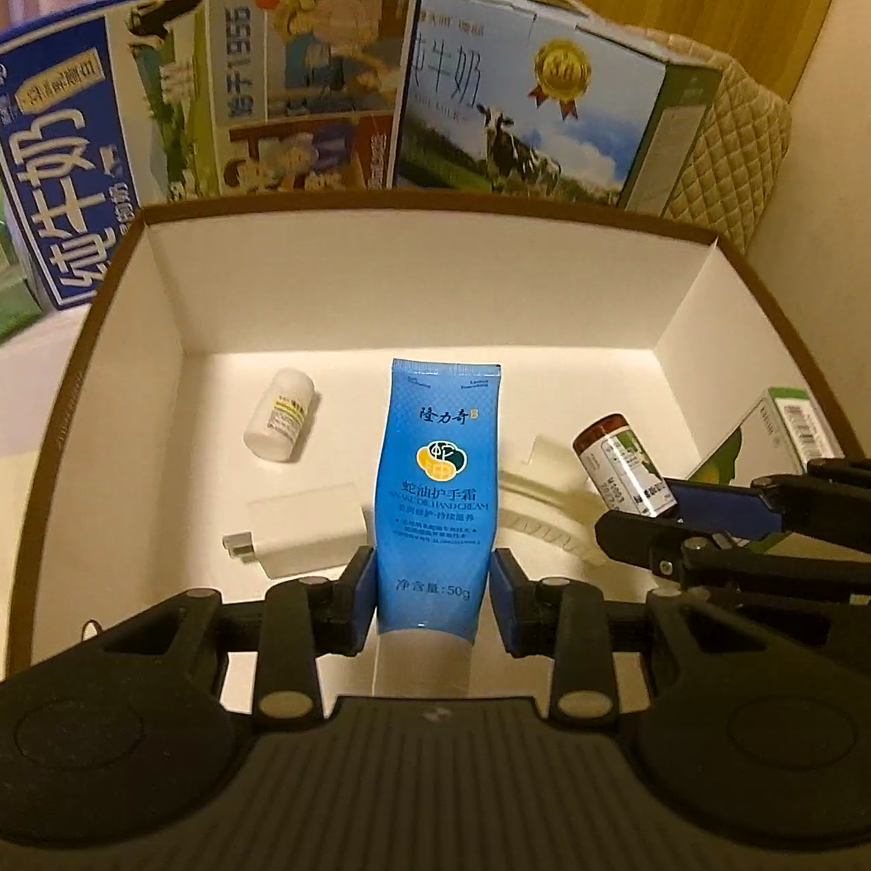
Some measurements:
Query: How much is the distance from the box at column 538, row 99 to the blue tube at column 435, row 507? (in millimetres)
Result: about 310 mm
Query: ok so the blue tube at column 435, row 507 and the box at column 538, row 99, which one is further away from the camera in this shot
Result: the box
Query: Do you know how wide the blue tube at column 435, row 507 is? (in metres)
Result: about 0.040 m
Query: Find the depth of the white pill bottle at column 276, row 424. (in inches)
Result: about 10.1 in
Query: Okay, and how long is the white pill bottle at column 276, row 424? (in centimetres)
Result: about 5.2 cm
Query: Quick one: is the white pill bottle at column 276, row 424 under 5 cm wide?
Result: yes
